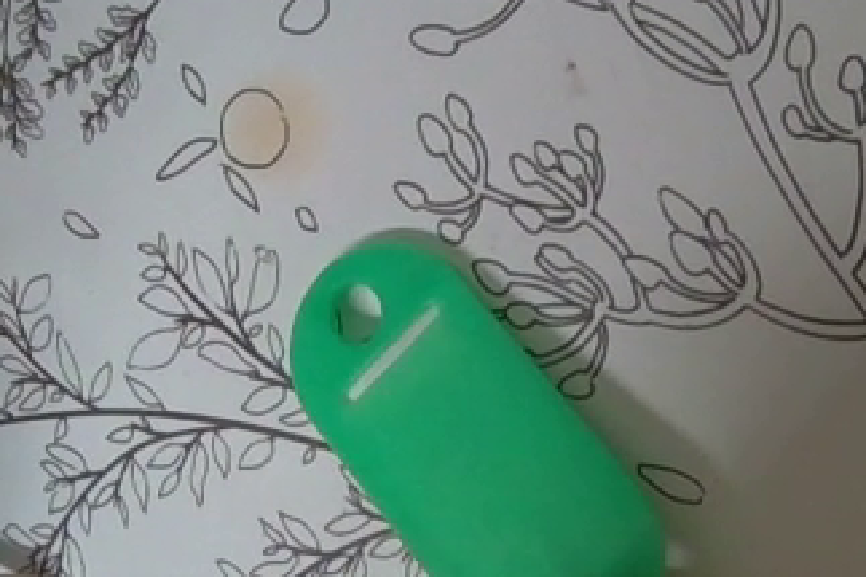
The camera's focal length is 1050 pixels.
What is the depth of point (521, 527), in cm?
10.0
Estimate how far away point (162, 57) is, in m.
0.118
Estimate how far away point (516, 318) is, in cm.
10.5
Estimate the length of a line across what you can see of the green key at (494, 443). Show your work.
Physical span ≈ 2.3 cm
Edges: (391, 527), (559, 392)
Apparent span = sqrt((559 - 391)^2 + (527 - 392)^2) = 216 px
